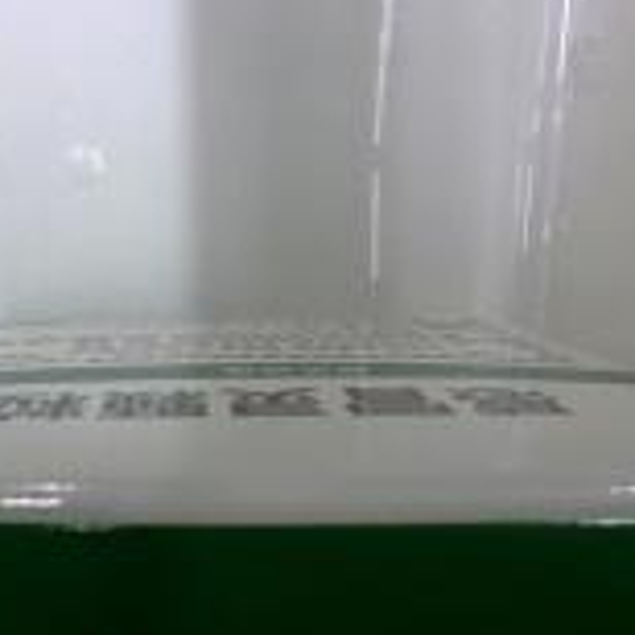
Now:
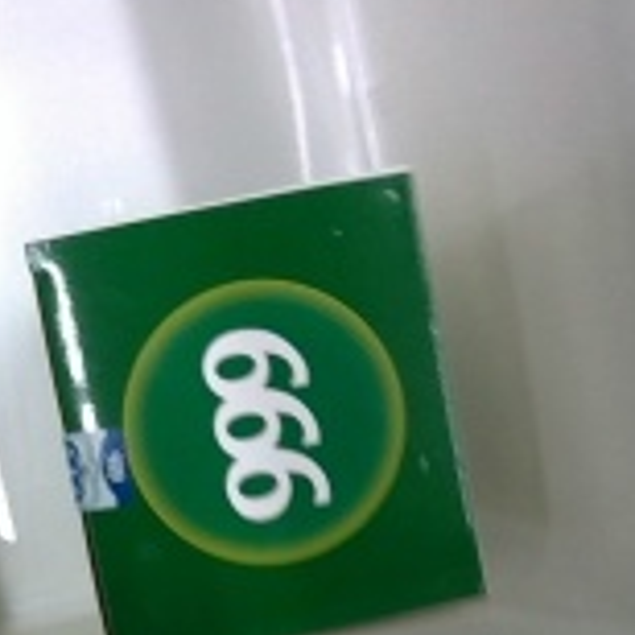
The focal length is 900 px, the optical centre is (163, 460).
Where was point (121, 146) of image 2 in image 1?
[145, 34]
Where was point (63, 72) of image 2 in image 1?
out of view
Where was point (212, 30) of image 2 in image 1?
out of view
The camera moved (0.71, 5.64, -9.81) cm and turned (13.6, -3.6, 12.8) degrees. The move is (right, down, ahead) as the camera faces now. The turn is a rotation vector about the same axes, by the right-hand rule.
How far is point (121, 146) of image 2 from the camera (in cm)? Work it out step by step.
In image 1: (145, 34)
Lens distortion: small
With the camera's turn undone = (145, 34) rotated by (-13.6, 3.6, -12.8) degrees = (137, 279)
Disparity in y = 279 - 146 = 133 px
Pixels from centre = 279 - 460 = -181 px
Depth = (focal length × move down - pixels from centre × move ahead) / disparity = (900 × 5.64 - (-181) × (-9.81)) / 133 = (5076 - 1775.61) / 133 = 3300.39 / 133 = 24.8 cm
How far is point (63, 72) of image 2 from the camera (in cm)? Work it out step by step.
In image 1: out of view, so can't triangulate
Depth by eye ≈ 24.5 cm
